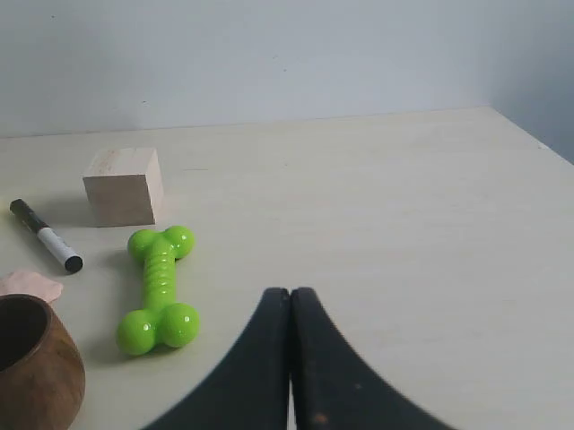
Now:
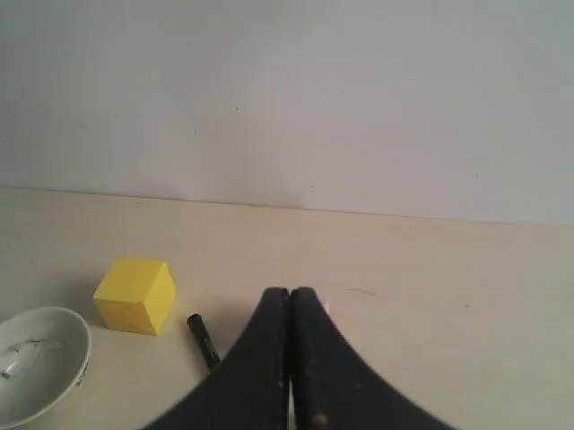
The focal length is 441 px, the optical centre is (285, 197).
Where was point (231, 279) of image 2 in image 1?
[62, 177]
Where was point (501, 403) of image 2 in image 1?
[319, 207]
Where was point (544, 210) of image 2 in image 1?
[347, 97]
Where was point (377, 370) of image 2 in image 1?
[211, 207]
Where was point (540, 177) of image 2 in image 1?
[336, 63]
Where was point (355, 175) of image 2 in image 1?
[183, 78]
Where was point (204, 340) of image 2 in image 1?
[28, 211]
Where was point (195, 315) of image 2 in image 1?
[18, 200]
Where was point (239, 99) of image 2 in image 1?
[52, 0]
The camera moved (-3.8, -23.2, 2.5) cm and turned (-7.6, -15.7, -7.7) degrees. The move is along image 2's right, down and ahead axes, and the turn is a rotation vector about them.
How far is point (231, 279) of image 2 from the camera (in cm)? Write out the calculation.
Same point in image 1: (62, 177)
Lens distortion: small
Without the rotation = (62, 177) rotated by (7.6, 15.7, 7.7) degrees = (204, 102)
Parallax in y = 102 - 279 = -177 px
Pixels from centre = 102 - 197 = -95 px
Depth = (focal length × move down - pixels from centre × move ahead) / parallax = (441 × (-23.2) - (-95) × 2.5) / (-177) = (-10231.2 - (-237.5)) / (-177) = -9993.7 / (-177) = 56.5 cm
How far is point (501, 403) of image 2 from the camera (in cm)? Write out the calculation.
Same point in image 1: (319, 207)
Lens distortion: small
Without the rotation = (319, 207) rotated by (7.6, 15.7, 7.7) degrees = (449, 160)
Parallax in y = 160 - 403 = -243 px
Pixels from centre = 160 - 197 = -37 px
Depth = (focal length × move down - pixels from centre × move ahead) / parallax = (441 × (-23.2) - (-37) × 2.5) / (-243) = (-10231.2 - (-92.5)) / (-243) = -10138.7 / (-243) = 41.7 cm
